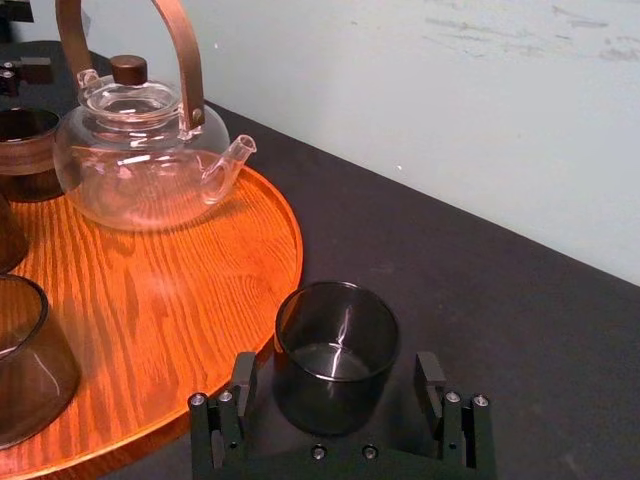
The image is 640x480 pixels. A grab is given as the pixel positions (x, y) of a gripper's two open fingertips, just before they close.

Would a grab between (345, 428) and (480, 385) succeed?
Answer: No

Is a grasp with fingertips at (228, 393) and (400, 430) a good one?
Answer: No

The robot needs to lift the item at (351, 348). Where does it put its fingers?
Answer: [[256, 341], [409, 375]]

